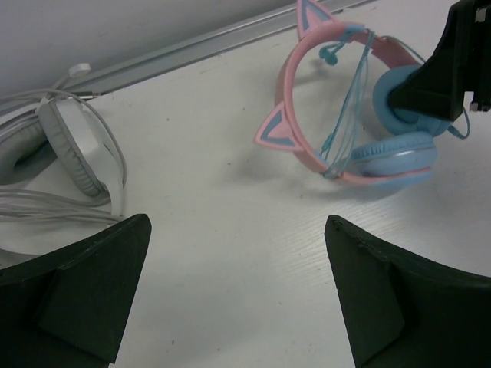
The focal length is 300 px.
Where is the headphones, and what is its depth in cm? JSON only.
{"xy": [397, 161], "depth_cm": 30.2}
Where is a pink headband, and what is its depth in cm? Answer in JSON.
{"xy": [317, 27], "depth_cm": 30.8}
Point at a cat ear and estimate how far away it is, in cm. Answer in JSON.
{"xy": [275, 133], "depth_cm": 29.3}
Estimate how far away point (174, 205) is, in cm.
38.4
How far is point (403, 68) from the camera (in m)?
0.317
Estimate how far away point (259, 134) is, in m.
0.288
